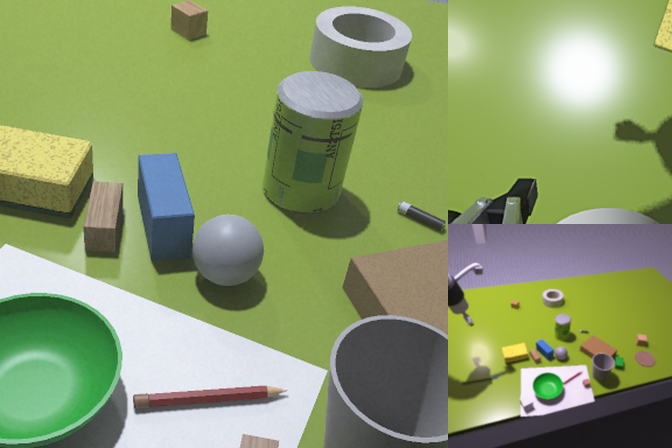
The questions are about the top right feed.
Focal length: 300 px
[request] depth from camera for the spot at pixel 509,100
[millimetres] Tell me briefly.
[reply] From the lens, the spot at pixel 509,100 is about 431mm away.
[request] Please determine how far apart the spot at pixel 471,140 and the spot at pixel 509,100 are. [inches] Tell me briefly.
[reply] The 3D distance between the spot at pixel 471,140 and the spot at pixel 509,100 comes to 3.3in.
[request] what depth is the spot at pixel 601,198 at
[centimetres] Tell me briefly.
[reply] From the lens, the spot at pixel 601,198 is about 41.9cm away.
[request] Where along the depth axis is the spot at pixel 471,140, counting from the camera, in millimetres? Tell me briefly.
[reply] Seen from the camera, the spot at pixel 471,140 lies at a depth of 454mm.
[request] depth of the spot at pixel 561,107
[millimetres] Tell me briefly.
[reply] The spot at pixel 561,107 sits 415mm from the camera.
